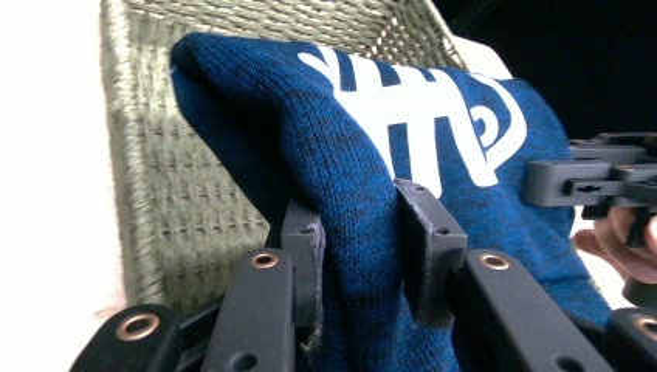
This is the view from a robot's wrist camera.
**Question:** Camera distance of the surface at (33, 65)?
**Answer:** 22.5 centimetres

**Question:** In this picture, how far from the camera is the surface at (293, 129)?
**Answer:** 8.6 centimetres

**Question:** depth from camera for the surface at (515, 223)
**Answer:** 16.7 centimetres

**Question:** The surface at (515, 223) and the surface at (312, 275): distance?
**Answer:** 13.3 centimetres

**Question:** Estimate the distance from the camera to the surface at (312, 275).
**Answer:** 7.6 centimetres

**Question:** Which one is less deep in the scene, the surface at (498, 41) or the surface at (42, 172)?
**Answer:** the surface at (42, 172)

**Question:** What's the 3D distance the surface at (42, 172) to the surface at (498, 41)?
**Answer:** 174.7 centimetres

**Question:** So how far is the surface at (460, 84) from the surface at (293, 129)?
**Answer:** 12.8 centimetres

